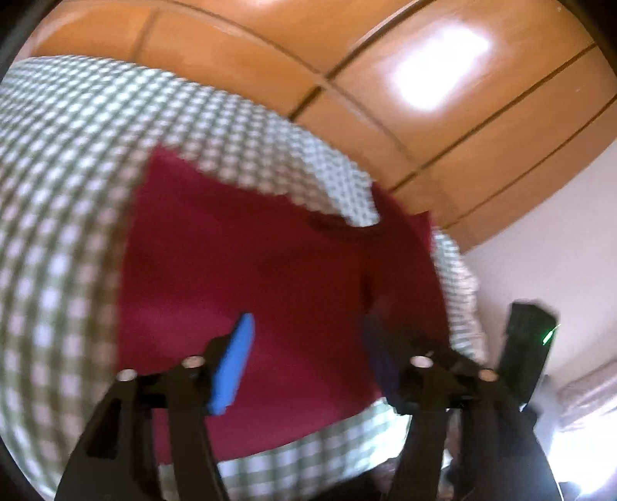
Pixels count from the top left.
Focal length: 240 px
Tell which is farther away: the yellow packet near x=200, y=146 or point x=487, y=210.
I don't see a yellow packet.
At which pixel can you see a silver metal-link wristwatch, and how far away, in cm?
This image doesn't seem to have a silver metal-link wristwatch in it.
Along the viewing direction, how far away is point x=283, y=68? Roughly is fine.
From the lens, point x=283, y=68 is about 35 cm away.
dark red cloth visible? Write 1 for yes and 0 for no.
1
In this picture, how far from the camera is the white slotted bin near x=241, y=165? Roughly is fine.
I can't tell, because I don't see any white slotted bin.
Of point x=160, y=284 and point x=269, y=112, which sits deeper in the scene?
Comparing point x=269, y=112 and point x=160, y=284, the more distant object is point x=269, y=112.
